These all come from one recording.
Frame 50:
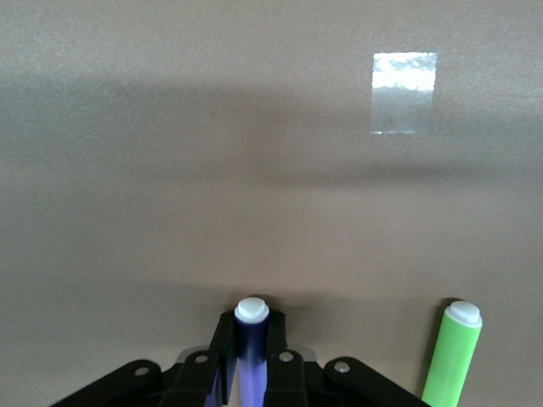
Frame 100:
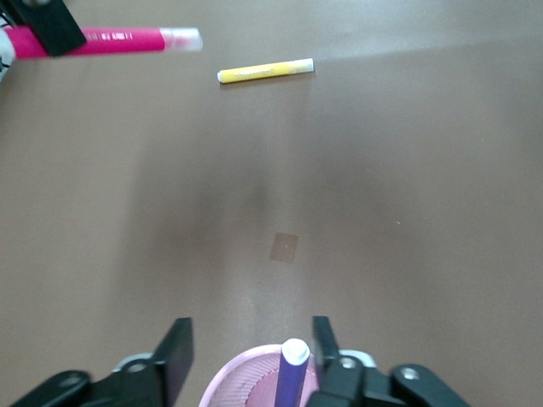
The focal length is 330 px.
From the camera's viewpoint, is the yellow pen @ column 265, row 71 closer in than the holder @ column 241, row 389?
nope
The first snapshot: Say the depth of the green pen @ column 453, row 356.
6.1 inches
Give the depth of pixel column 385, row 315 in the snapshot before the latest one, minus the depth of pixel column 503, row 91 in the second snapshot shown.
-9.3 inches
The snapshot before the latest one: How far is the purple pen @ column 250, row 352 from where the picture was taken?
5.8 inches
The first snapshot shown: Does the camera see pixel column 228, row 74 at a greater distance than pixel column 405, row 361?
nope
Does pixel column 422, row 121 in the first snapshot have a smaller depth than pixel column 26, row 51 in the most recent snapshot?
yep
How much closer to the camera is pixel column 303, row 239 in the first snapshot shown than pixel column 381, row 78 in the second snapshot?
11.3 inches
